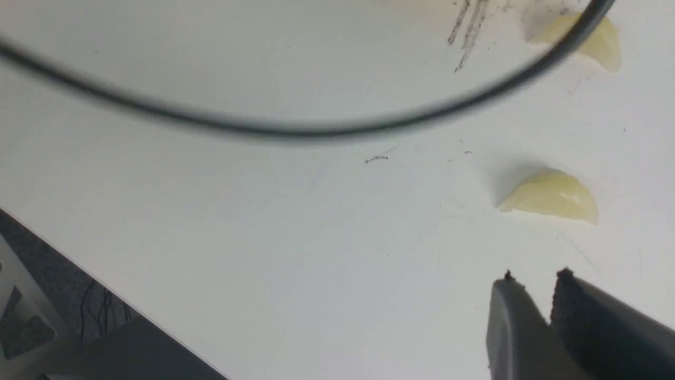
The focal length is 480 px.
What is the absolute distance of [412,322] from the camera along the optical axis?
12.30 inches

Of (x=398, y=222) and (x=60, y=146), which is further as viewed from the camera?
(x=60, y=146)

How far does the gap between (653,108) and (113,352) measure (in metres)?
0.599

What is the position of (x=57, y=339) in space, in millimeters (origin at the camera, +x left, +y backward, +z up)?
(335, -554, -162)

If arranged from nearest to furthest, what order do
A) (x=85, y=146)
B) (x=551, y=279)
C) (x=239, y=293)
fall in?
(x=551, y=279)
(x=239, y=293)
(x=85, y=146)

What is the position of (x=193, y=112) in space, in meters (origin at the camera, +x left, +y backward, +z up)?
(0.118, -0.368, 0.066)

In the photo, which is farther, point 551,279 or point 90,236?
point 90,236

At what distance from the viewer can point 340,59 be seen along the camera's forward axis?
359 mm

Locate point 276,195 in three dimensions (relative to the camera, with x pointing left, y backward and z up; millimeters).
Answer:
(51, -344, 3)

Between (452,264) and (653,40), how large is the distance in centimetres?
20.6

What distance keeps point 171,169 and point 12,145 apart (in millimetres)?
142

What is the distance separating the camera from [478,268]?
31.3cm

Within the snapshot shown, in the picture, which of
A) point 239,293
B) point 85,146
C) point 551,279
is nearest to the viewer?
point 551,279

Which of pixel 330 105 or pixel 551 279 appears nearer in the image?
pixel 551 279

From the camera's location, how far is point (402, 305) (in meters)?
0.316

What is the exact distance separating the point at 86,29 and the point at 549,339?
0.435 meters

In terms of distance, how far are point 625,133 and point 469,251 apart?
129mm

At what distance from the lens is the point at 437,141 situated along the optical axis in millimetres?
335

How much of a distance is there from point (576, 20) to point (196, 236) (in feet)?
1.019

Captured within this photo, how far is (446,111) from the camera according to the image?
339mm

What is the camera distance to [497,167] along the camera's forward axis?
0.325 metres

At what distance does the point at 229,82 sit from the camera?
36.9cm

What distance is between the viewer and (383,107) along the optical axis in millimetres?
346
